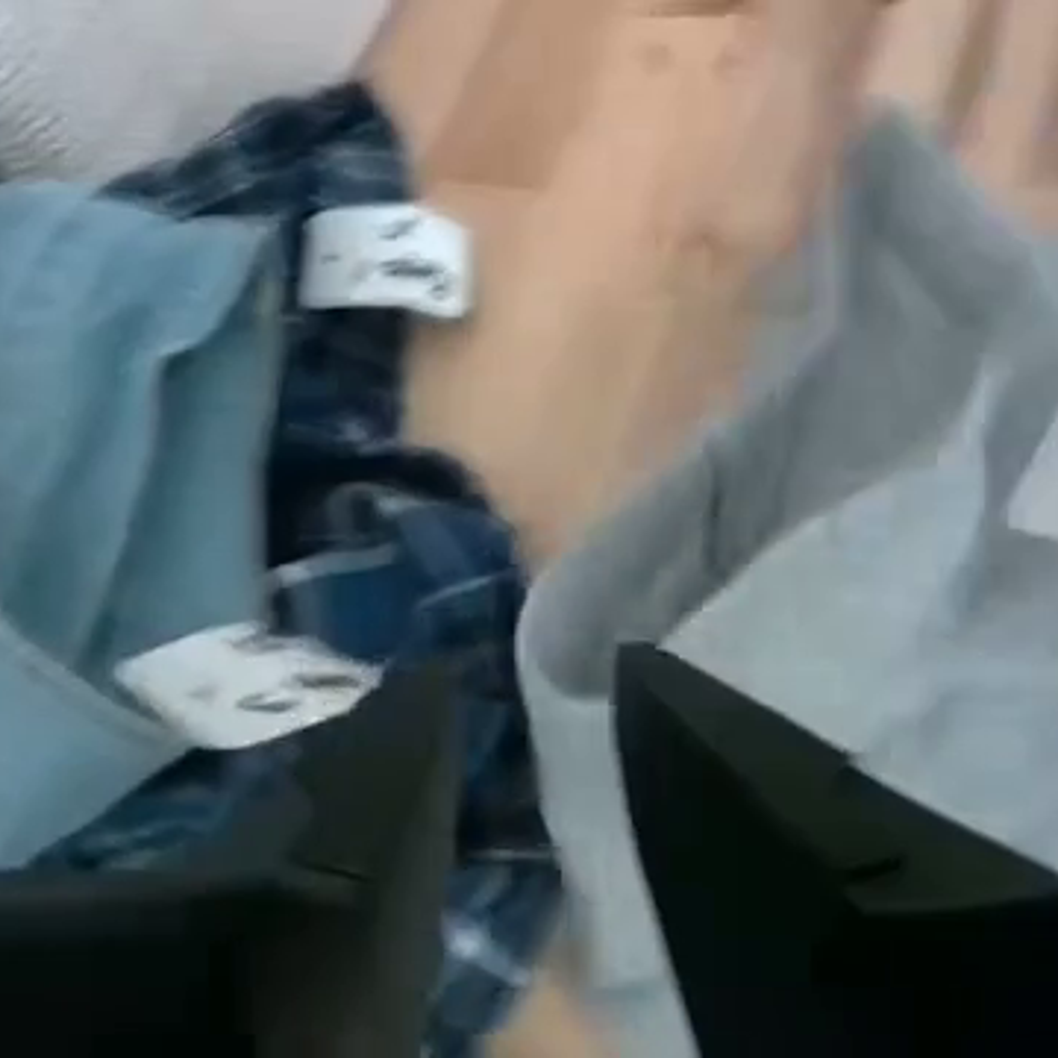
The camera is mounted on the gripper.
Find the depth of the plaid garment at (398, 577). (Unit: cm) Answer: approx. 21.6 centimetres
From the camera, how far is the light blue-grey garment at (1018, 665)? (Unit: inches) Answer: approx. 8.0 inches
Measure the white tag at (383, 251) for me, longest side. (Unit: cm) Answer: approx. 5.0 centimetres
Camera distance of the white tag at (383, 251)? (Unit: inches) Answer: approx. 11.3 inches
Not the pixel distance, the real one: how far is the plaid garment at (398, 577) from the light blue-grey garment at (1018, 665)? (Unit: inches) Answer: approx. 5.3 inches
